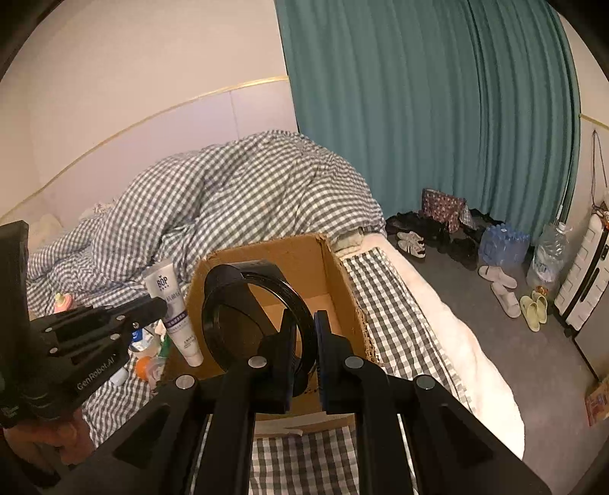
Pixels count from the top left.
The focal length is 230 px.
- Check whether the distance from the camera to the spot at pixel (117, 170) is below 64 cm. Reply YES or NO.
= NO.
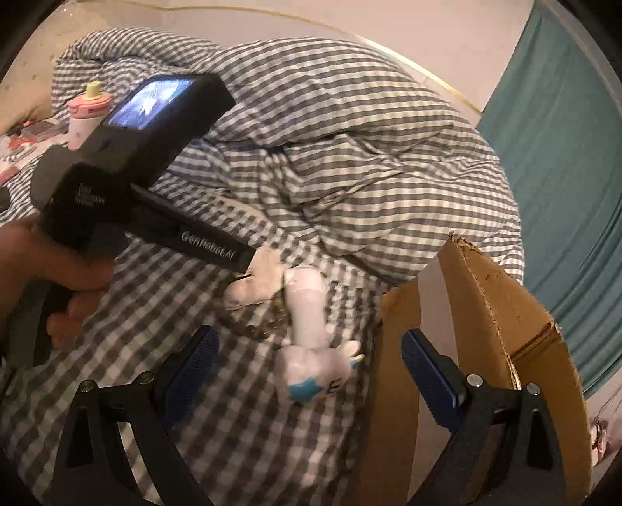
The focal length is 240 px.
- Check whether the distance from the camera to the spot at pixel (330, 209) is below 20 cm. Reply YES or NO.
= NO.
